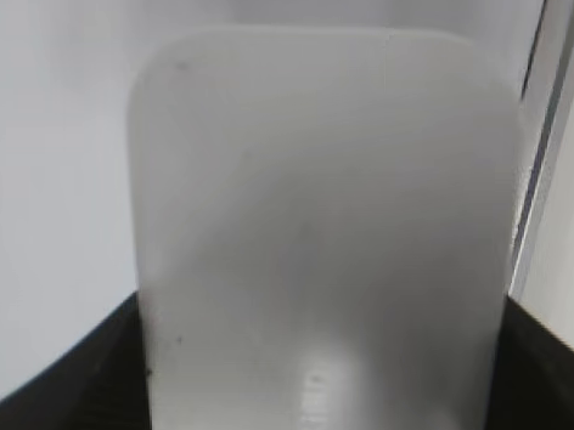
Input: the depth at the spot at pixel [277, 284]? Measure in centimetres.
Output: 10.1
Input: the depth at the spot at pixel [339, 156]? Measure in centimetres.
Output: 9.5
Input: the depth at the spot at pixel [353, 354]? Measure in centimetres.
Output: 10.4
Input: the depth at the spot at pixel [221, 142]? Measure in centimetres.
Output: 9.5
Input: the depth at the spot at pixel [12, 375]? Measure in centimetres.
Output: 24.0
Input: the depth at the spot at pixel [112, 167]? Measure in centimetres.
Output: 21.6
